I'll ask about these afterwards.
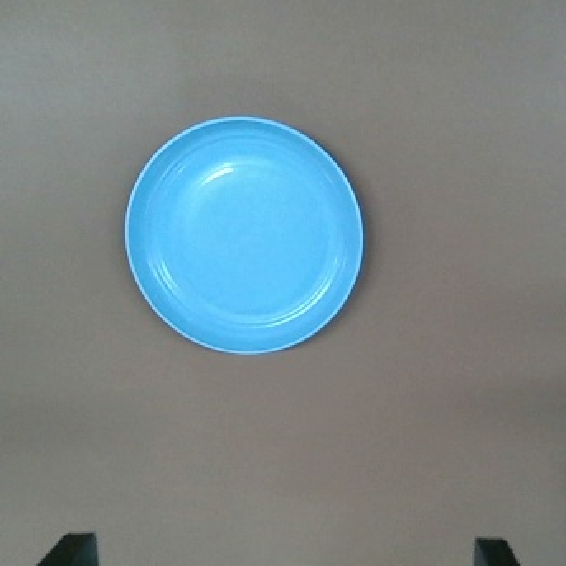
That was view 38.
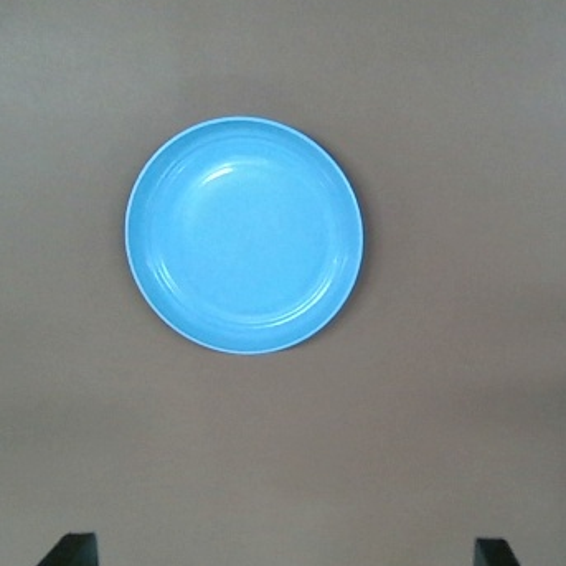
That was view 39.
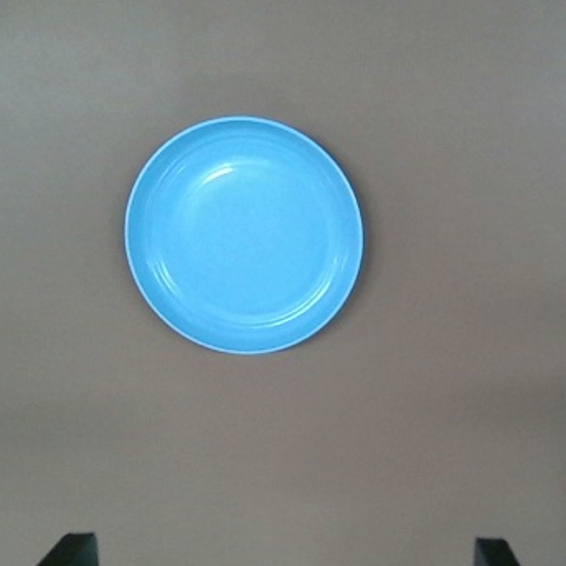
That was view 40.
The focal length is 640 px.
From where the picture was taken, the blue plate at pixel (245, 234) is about 21.7 in away.
